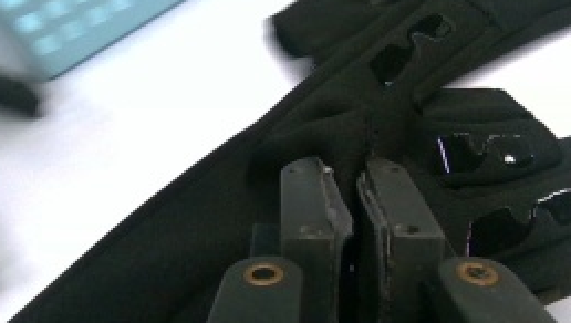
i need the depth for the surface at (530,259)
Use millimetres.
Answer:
Around 138 millimetres.
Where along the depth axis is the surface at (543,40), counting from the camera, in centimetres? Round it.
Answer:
Around 24 centimetres.
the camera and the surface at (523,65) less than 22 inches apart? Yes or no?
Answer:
Yes.
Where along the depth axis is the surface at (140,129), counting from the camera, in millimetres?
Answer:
Around 248 millimetres.
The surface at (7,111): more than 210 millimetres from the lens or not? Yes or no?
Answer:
Yes.
